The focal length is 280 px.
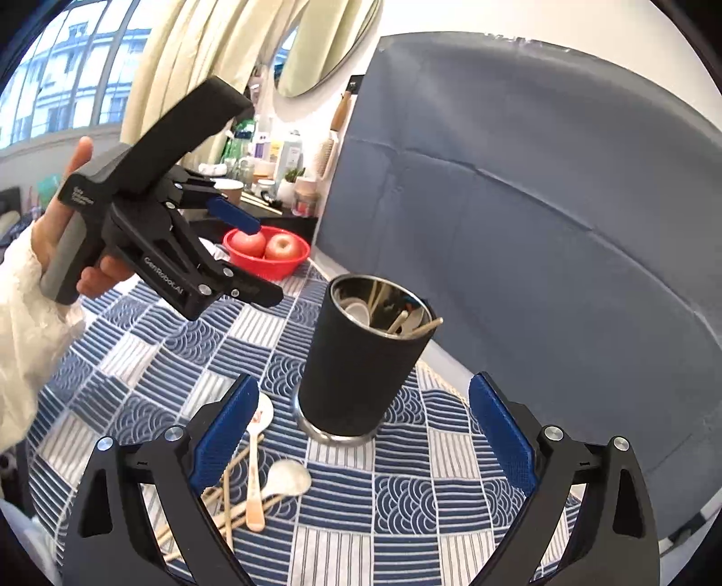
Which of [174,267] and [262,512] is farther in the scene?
[262,512]

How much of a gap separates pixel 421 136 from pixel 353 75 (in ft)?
1.073

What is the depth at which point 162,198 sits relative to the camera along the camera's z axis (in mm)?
134

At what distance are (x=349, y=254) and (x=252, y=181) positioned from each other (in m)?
0.437

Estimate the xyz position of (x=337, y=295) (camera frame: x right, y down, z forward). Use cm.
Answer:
(-2.2, -0.5, 26.6)

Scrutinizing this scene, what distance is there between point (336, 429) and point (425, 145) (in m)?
0.486

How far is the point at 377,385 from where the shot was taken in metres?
0.240

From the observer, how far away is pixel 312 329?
443mm

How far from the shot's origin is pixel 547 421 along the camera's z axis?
348mm

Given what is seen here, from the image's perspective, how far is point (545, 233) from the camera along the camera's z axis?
12.98 inches

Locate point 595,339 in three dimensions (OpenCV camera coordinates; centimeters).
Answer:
(33.4, 5.6, 28.7)

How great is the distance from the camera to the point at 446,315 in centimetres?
48.2

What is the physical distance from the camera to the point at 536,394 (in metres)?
0.363

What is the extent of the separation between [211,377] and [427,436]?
28.4 cm

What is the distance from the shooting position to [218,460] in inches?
2.68

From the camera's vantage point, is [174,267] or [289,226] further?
[289,226]

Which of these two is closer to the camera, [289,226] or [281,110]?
[289,226]

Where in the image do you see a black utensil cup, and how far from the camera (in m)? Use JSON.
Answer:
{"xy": [361, 365], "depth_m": 0.226}
